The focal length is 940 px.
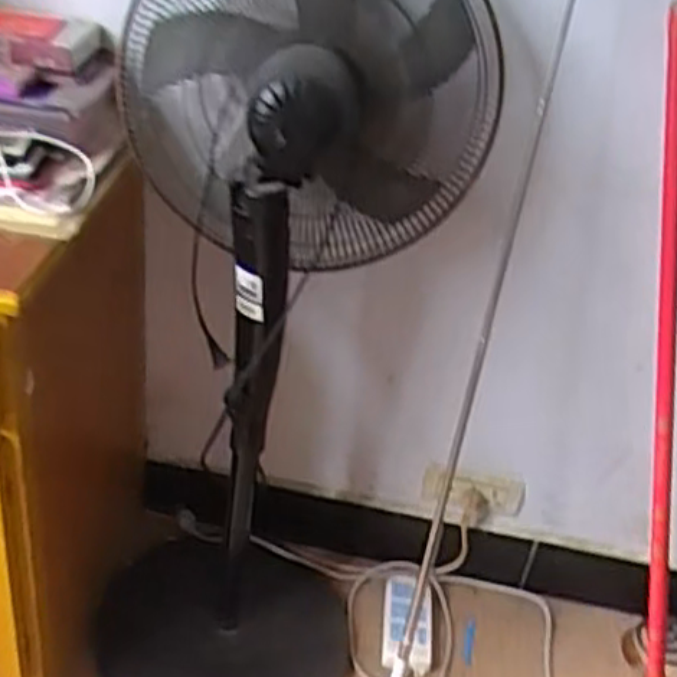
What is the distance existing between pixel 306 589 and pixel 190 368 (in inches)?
16.67

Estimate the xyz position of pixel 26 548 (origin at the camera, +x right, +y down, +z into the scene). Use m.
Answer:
(-0.400, 0.269, 1.204)

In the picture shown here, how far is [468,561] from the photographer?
5.482 feet

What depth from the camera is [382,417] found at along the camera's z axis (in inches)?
57.16

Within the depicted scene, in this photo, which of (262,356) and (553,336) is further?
(553,336)

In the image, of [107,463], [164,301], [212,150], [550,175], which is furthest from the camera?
[107,463]

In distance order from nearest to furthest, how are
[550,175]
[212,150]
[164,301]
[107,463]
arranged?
[212,150]
[550,175]
[164,301]
[107,463]

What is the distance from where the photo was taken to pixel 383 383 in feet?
4.587

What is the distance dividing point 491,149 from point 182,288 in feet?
1.560

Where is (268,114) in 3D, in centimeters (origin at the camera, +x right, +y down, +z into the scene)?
(-7.2, -23.1, 96.1)

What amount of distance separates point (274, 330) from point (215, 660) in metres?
0.706

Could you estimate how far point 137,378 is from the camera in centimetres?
156.4

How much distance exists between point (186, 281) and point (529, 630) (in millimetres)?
841

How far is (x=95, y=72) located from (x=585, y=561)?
3.594 feet

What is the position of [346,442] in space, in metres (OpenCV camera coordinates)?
(0.012, 0.167, 1.521)

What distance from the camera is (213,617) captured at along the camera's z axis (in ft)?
5.098

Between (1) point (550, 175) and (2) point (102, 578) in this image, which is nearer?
(1) point (550, 175)

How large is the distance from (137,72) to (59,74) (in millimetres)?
95

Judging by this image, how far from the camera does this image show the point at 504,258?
4.232 ft

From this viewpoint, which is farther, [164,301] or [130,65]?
[164,301]

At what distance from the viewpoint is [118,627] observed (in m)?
1.620

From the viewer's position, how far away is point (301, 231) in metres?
1.163

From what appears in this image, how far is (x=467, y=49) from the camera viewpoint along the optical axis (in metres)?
1.145
